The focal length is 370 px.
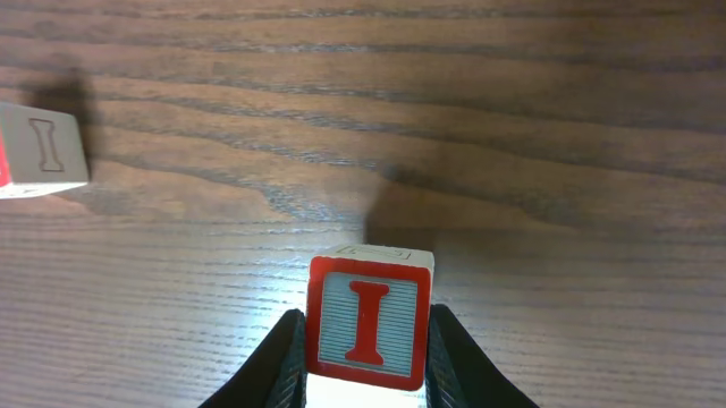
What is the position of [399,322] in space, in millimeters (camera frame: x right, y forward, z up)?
(9, 81, -27)

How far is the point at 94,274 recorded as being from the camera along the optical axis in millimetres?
154

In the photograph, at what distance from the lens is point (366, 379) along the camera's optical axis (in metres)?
0.082

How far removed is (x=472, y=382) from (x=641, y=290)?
0.094 metres

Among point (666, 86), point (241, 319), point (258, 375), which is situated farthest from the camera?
point (241, 319)

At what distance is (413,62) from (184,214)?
0.343 feet

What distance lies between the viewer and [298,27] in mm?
133

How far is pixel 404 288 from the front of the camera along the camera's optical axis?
0.082 metres

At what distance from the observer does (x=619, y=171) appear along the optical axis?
0.387ft

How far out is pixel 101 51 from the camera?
147 millimetres

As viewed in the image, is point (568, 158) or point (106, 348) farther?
point (106, 348)

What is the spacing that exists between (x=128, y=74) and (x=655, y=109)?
0.621 feet

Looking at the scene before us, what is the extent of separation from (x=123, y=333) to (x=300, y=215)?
0.309 feet

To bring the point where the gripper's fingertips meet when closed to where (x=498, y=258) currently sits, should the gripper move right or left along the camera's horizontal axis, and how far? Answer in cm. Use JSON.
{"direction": "right", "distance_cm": 4.8}

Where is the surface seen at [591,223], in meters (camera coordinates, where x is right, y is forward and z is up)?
(0.076, 0.120, -0.007)

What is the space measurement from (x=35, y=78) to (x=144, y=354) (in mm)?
124

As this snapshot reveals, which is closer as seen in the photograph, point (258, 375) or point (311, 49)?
point (258, 375)

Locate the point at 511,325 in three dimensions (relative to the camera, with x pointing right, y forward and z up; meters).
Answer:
(0.053, 0.127, -0.043)

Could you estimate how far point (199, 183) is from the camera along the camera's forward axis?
0.470ft

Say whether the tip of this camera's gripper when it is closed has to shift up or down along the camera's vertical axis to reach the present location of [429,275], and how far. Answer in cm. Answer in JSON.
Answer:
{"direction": "up", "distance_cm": 1.9}

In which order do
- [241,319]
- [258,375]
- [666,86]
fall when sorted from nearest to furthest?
1. [258,375]
2. [666,86]
3. [241,319]

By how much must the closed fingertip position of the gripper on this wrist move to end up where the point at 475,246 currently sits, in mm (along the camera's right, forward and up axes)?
(40, 32, 20)

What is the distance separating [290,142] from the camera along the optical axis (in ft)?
0.446

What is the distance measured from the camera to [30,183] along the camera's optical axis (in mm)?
128

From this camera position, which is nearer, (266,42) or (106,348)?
(266,42)

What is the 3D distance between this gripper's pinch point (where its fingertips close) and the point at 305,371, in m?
0.016
